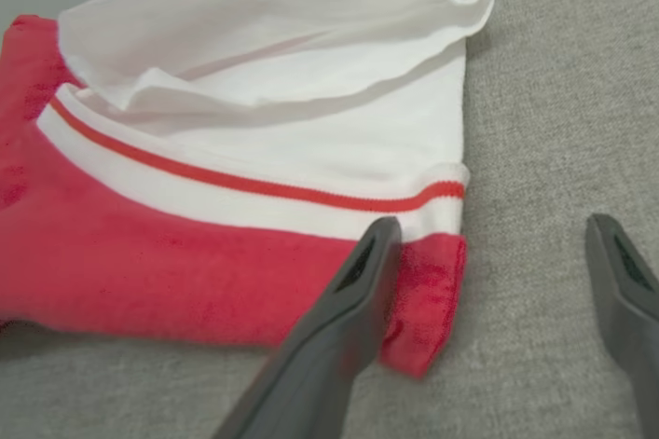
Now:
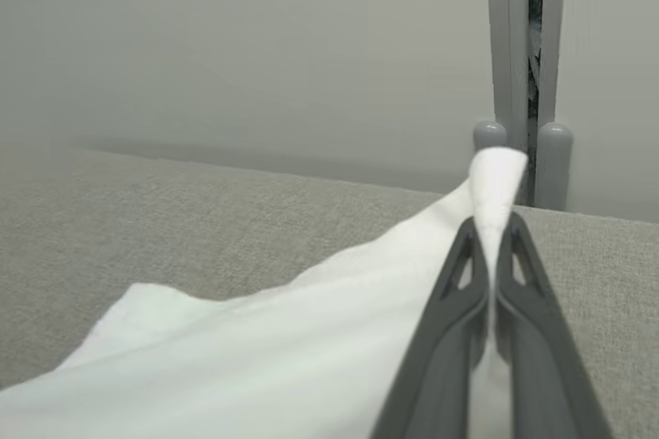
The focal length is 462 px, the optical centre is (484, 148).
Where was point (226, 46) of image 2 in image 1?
out of view
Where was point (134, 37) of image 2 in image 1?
out of view
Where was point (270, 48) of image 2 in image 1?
out of view
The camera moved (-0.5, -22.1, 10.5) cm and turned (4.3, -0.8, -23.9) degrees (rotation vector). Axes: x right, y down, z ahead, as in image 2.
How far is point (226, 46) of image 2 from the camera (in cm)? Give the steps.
Match in image 1: out of view, so can't triangulate
Depth by eye ~ 46.7 cm
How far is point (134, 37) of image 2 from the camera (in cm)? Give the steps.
Match in image 1: out of view, so can't triangulate
Depth by eye ~ 48.2 cm
